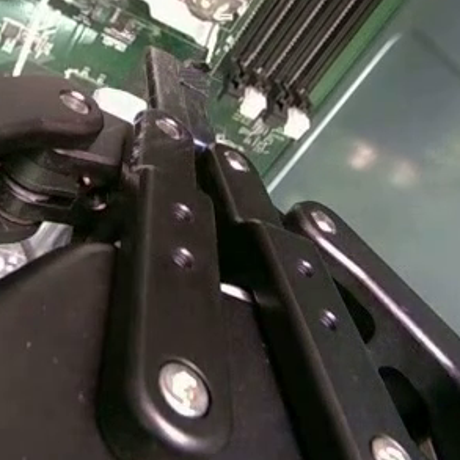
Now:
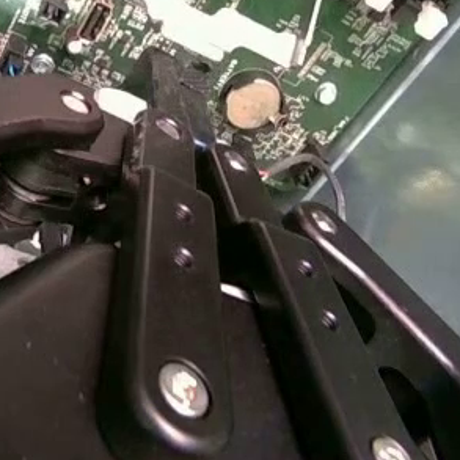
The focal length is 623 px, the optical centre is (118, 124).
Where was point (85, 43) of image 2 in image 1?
hidden
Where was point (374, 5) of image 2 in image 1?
[247, 114]
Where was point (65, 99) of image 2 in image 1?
on the gripper
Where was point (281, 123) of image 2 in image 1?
hidden
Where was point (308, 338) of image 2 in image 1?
on the gripper
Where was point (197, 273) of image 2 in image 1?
on the gripper
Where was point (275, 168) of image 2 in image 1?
hidden
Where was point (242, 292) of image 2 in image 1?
on the gripper
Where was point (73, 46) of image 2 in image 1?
hidden
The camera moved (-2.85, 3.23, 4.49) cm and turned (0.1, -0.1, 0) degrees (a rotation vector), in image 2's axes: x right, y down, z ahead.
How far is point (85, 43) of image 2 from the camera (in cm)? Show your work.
Same point in image 1: hidden, so can't triangulate
Estimated depth ≈ 19.4 cm
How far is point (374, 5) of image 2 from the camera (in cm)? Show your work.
Same point in image 1: (247, 114)
Lens distortion: small
With the camera's turn undone = (247, 114) rotated by (-0.1, 0.1, 0) degrees = (248, 115)
Parallax in x = 248 - 374 = -126 px
Pixels from centre = 248 - 118 = 130 px
Depth = (focal length · move right - pixels from centre · move ahead) / parallax = (623 · (-2.85) - 130 · 4.49) / (-126) = (-1775.55 - 583.7) / (-126) = -2359.25 / (-126) = 18.7 cm
